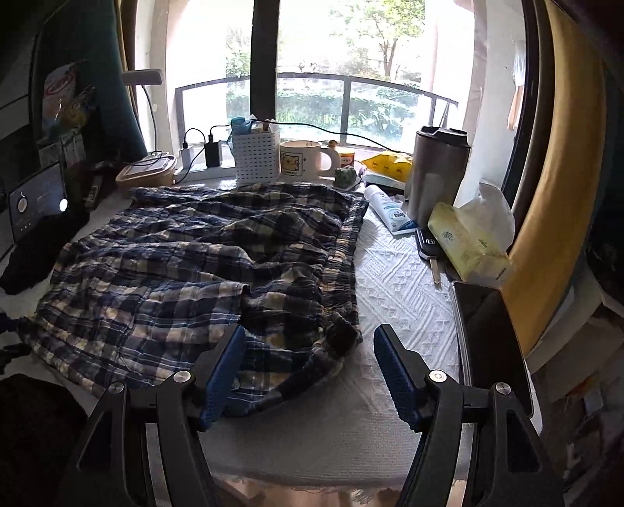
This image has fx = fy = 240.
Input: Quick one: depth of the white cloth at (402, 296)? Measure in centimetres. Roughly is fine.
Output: About 25 cm from the camera.
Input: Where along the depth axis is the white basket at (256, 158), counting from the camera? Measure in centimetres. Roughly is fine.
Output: Approximately 46 cm.
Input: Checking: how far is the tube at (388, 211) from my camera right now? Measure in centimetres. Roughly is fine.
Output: It's 36 cm away.
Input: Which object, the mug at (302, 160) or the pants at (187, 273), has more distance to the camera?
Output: It would be the mug.
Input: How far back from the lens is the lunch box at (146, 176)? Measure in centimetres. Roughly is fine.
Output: Roughly 44 cm.
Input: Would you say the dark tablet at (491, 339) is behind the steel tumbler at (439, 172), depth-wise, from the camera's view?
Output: no
